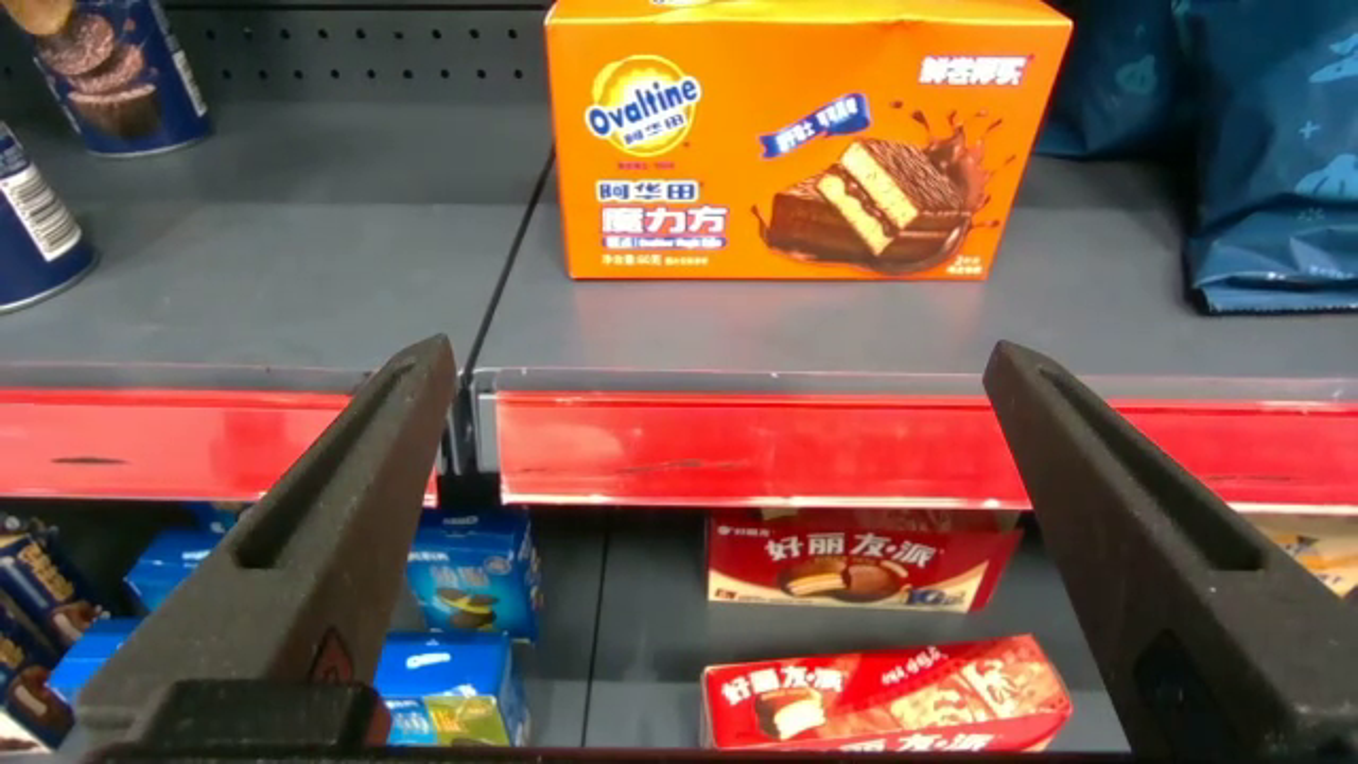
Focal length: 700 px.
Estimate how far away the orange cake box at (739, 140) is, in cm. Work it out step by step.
True span ≈ 17.0 cm
Edges: (556, 140), (1032, 140)
Apparent span = 1032 − 556 = 476 px
Distance from the camera = focal length × true span / apparent span = 700 × 17.0 / 476 = 25.0 cm
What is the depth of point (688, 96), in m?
0.23
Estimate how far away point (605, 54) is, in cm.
22.0
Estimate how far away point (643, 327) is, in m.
0.26
